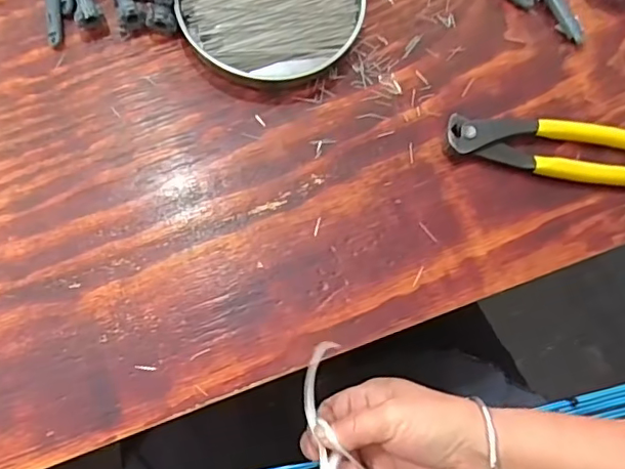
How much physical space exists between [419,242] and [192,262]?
0.150 meters

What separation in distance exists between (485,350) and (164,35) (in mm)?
412

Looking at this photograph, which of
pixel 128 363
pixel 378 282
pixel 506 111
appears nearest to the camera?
pixel 128 363

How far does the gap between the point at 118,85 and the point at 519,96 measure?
289mm

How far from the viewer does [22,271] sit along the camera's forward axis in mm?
341

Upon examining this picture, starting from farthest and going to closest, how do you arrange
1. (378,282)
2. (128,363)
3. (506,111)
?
(506,111) → (378,282) → (128,363)

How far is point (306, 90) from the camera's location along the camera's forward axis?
407 mm

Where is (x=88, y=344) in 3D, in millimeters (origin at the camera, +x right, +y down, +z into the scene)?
(-136, 67, 336)

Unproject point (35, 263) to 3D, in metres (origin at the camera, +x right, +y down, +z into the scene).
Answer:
(-0.175, 0.018, 0.345)

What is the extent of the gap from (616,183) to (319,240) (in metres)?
0.210

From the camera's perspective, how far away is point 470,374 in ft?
1.601

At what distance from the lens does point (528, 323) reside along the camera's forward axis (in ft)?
3.889

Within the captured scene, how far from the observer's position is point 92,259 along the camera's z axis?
35.1 cm

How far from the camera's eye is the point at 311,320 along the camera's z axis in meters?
0.359

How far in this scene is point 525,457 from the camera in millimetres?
329

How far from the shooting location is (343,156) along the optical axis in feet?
1.305

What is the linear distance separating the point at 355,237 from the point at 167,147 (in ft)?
0.462

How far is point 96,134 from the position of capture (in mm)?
377

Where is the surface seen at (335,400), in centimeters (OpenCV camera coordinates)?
(1.5, 11.1, 38.3)

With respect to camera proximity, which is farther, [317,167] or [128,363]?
[317,167]

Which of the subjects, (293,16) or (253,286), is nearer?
(253,286)

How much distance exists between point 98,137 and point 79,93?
0.037 meters
